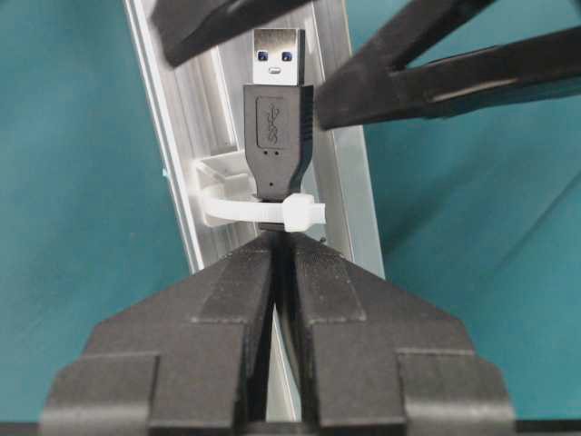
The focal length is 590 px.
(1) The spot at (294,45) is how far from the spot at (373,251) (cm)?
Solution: Approx. 8.0 centimeters.
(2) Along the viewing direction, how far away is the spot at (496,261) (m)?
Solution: Approx. 0.253 meters.
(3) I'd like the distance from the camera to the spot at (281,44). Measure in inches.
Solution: Approx. 5.8 inches.
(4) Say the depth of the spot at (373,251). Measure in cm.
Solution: Approx. 20.1 centimeters.
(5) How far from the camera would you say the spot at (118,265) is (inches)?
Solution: Approx. 7.9 inches.
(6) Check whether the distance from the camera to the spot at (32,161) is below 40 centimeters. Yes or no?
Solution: Yes.
